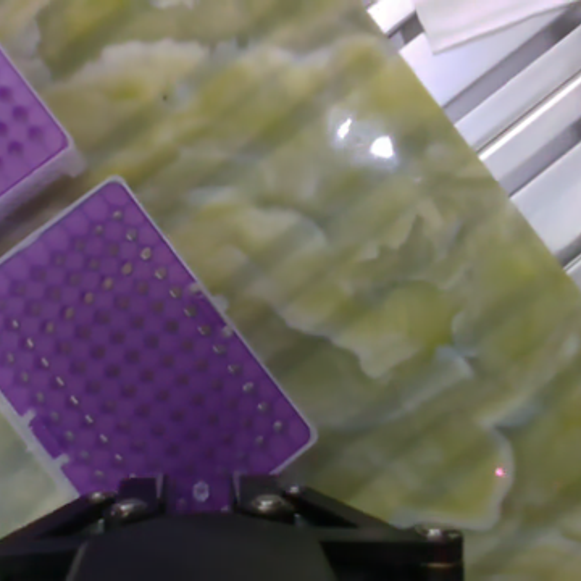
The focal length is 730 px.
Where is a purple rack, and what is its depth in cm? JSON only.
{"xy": [99, 338], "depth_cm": 25.9}
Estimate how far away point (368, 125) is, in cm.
31.5
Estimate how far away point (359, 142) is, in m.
0.314
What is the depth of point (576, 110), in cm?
32.1
